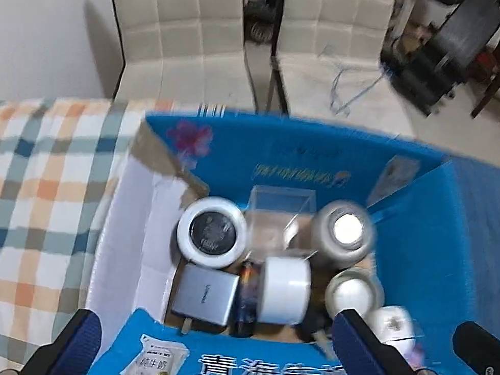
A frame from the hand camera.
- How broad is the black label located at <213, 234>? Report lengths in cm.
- 4.7 centimeters
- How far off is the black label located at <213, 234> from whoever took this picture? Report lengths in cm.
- 31.0 centimeters
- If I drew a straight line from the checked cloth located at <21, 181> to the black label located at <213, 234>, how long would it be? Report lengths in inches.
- 11.2 inches
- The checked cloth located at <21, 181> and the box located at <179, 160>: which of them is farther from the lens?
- The checked cloth
